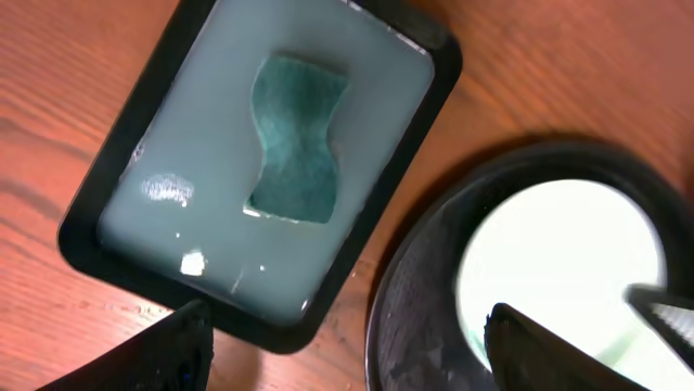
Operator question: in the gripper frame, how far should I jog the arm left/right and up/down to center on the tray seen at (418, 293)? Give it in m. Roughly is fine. right: 0.06 m, down: 0.14 m
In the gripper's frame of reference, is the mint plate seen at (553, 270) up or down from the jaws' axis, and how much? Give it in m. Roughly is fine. down: 0.13 m
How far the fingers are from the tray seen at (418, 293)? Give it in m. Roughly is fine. 0.23 m
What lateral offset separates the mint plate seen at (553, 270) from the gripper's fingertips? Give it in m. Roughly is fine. right: 0.19 m
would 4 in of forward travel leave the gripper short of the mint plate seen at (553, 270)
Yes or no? yes
